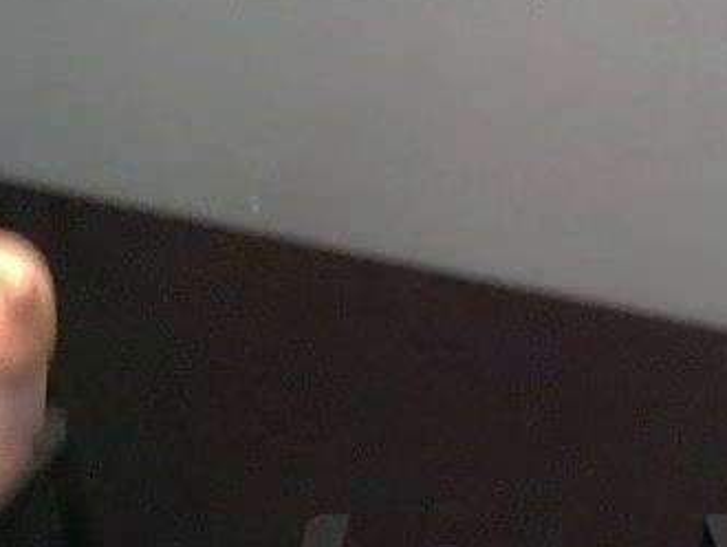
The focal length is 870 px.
I'd like to know the distance between the spot at (250, 5) and the spot at (355, 354). Give it in metres. Number only. 0.17
I'd like to know the distance between the spot at (183, 248) and the spot at (131, 528). Give it in metres. Number only. 0.18
I'd like to know the distance between the spot at (677, 272) and the spot at (324, 239). Give it in metres. Number only. 0.18
